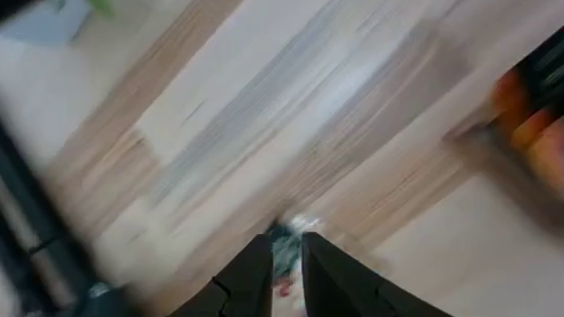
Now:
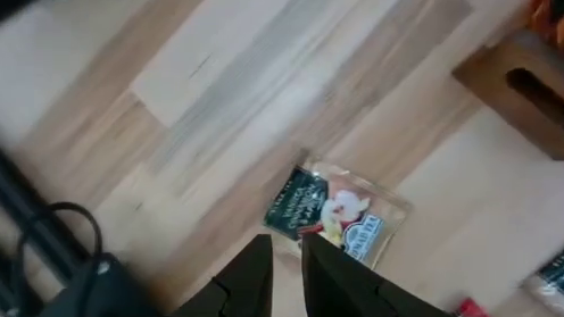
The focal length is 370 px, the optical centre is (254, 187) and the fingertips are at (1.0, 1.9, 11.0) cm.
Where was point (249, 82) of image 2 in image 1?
[237, 131]
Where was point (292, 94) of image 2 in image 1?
[276, 147]
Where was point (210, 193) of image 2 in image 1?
[199, 232]
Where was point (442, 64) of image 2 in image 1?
[430, 128]
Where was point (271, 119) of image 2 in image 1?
[255, 170]
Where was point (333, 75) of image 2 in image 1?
[317, 131]
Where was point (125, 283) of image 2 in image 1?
[121, 306]
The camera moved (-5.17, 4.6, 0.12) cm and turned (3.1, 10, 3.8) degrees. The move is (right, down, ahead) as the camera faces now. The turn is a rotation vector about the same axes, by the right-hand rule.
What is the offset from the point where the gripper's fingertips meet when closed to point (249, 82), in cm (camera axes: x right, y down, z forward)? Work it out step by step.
In image 1: (237, 131)
Lens distortion: small
With the camera's turn undone = (237, 131) rotated by (-3.1, -10, -3.8) degrees = (168, 154)
Parallax in x = 168 − 249 = -81 px
Pixels from centre = 168 − 254 = -86 px
Depth = (focal length × move right − pixels from centre × move ahead) / parallax = (370 × (-5.17) − (-86) × 0.12) / (-81) = (-1912.9 − (-10.32)) / (-81) = -1902.58 / (-81) = 23.5 cm
Right of the camera = (x − centre x) × depth / focal length = (249 − 254) × 23.5 / 370 = -0.3 cm
Down from the camera = (y − centre y) × depth / focal length = (82 − 187) × 23.5 / 370 = -6.7 cm
Offset = (right, down, depth) − fingertips = (-0.3, -6.7, 23.5) − (1.0, 1.9, 11.0) = (-1.3, -8.6, 12.5) cm
Is that point where the fingertips would close? no
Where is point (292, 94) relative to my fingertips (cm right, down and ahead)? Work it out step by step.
In image 1: (276, 147)
Lens distortion: small
With the camera's turn undone = (276, 147) rotated by (-3.1, -10, -3.8) degrees = (209, 168)
Parallax in x = 209 − 292 = -83 px
Pixels from centre = 209 − 254 = -45 px
Depth = (focal length × move right − pixels from centre × move ahead) / parallax = (370 × (-5.17) − (-45) × 0.12) / (-83) = (-1912.9 − (-5.4)) / (-83) = -1907.5 / (-83) = 23.0 cm
Right of the camera = (x − centre x) × depth / focal length = (292 − 254) × 23.0 / 370 = 2.4 cm
Down from the camera = (y − centre y) × depth / focal length = (94 − 187) × 23.0 / 370 = -5.8 cm
Offset = (right, down, depth) − fingertips = (2.4, -5.8, 23.0) − (1.0, 1.9, 11.0) = (1.4, -7.7, 12.0) cm
Is that point where the fingertips would close? no
